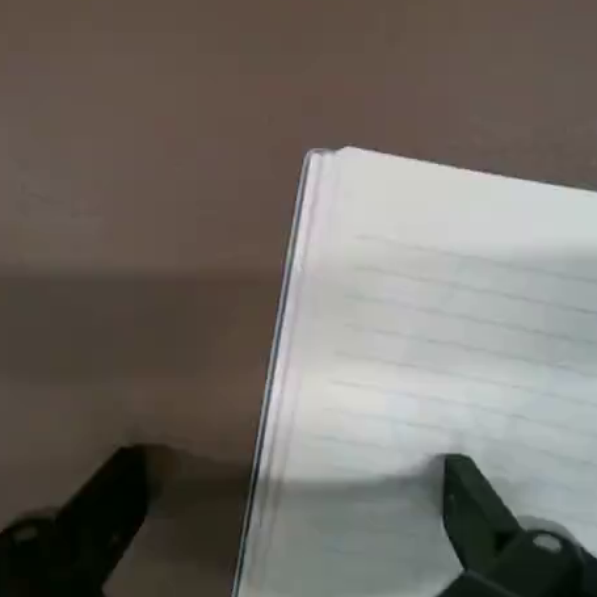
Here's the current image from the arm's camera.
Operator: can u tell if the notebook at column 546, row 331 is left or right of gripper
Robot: right
